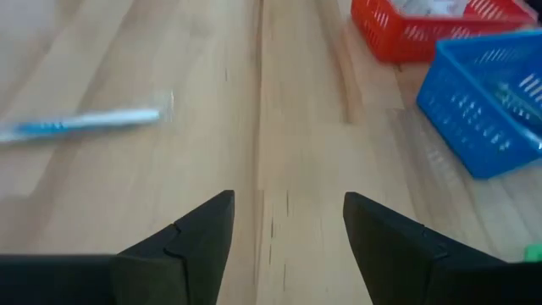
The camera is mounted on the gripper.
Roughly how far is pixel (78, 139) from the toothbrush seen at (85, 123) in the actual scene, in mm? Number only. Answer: 13
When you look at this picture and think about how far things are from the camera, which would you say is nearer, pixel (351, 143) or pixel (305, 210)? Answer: pixel (305, 210)
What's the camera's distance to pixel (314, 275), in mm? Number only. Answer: 163
